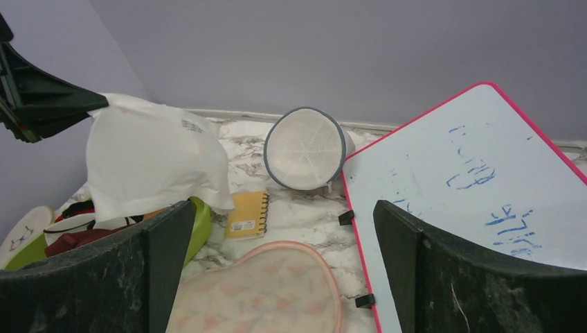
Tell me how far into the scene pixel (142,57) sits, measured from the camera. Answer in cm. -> about 86.7 centimeters
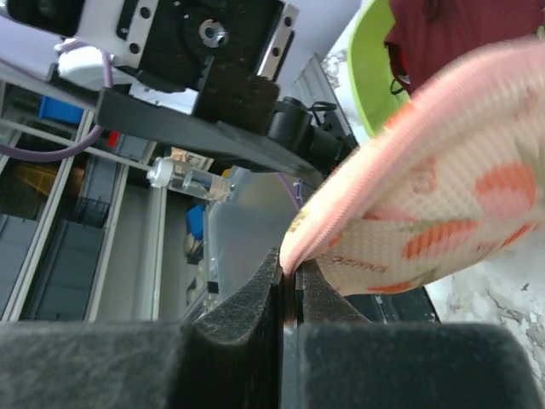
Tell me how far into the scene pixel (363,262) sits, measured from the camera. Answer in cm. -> about 14.7 centimeters
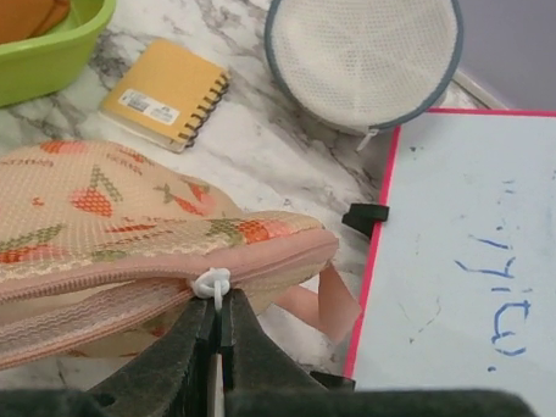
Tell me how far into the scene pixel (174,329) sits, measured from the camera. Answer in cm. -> about 10.6 centimeters
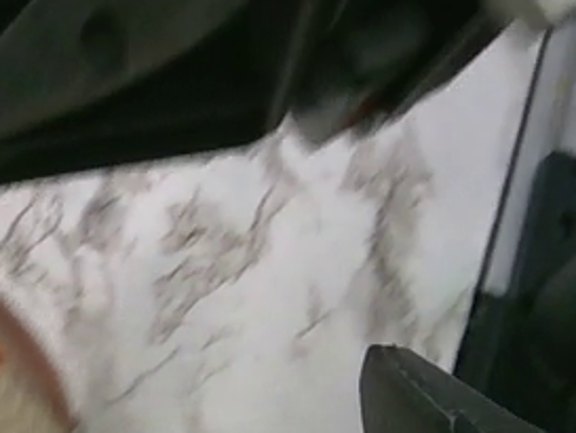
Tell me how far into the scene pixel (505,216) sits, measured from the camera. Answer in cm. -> about 43.1 centimeters
